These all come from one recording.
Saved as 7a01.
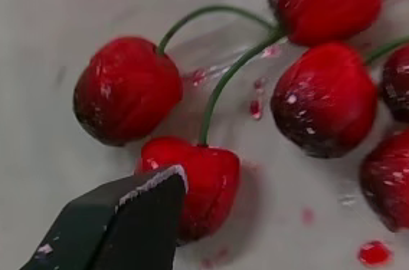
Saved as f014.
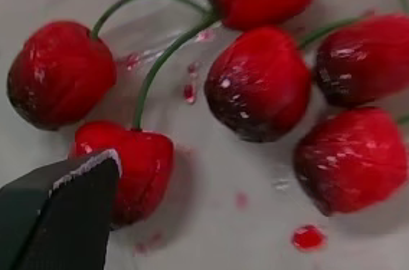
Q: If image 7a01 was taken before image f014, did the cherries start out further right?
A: Yes
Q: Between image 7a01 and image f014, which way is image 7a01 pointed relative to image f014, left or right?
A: Left
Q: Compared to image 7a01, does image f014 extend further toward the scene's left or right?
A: Right
